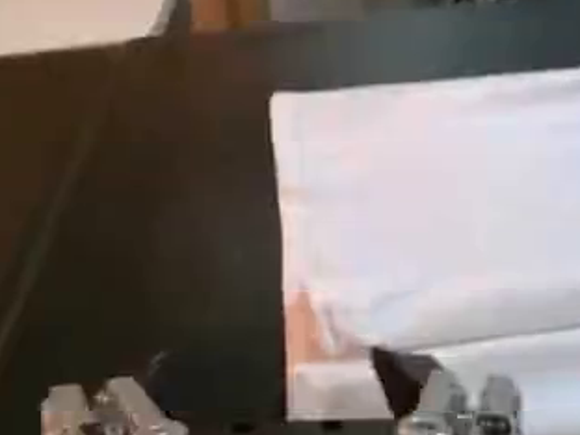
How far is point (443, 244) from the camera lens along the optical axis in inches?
14.12

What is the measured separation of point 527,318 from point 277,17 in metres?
3.006

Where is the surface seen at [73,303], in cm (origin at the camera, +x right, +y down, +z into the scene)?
(-12.5, 5.0, 34.6)

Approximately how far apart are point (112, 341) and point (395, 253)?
164 millimetres

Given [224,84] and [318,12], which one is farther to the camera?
[318,12]

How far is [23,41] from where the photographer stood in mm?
711

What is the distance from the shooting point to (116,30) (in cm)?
70.9

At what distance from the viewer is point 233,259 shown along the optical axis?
0.368 metres

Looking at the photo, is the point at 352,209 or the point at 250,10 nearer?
the point at 352,209

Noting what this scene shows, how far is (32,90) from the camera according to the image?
1.930 feet

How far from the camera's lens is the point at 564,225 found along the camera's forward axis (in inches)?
14.27

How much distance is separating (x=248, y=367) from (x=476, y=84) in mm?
333

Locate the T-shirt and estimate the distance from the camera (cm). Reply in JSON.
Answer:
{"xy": [547, 192], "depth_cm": 39.1}

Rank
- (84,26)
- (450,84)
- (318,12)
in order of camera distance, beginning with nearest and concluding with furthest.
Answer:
(450,84)
(84,26)
(318,12)

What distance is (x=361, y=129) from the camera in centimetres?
47.5

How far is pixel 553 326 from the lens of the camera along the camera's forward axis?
30.3 centimetres

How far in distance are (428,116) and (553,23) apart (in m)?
0.223

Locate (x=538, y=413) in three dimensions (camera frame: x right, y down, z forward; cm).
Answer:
(10.4, 8.3, 26.6)
